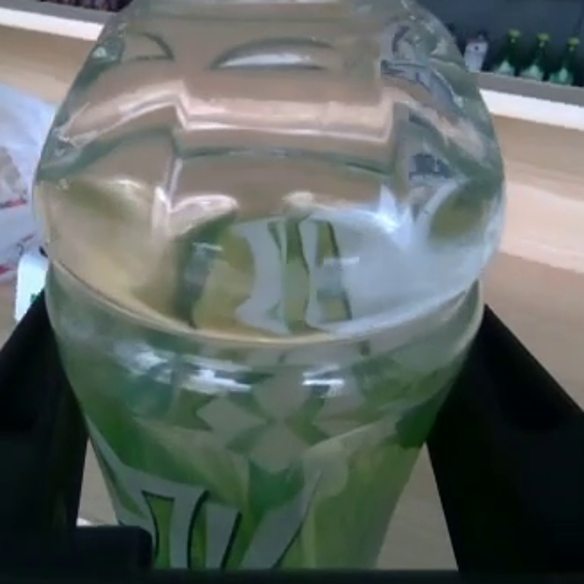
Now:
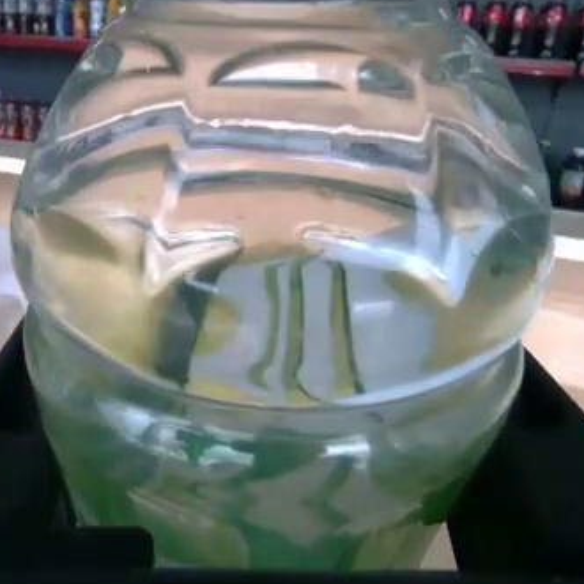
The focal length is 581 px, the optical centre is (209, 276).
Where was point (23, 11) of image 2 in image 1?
out of view
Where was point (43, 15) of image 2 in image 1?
out of view
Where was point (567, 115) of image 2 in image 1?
out of view
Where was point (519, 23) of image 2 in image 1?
out of view
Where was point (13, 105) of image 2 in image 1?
out of view
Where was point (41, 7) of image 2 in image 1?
out of view
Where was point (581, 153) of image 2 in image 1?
out of view
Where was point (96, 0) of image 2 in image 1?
out of view
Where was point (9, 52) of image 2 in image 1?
out of view
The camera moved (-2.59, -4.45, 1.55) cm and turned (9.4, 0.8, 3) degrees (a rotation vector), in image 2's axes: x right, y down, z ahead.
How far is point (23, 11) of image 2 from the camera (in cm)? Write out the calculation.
In image 1: out of view, so can't triangulate
Estimated depth ≈ 213.2 cm
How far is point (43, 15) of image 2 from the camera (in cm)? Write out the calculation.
In image 1: out of view, so can't triangulate
Estimated depth ≈ 210.7 cm
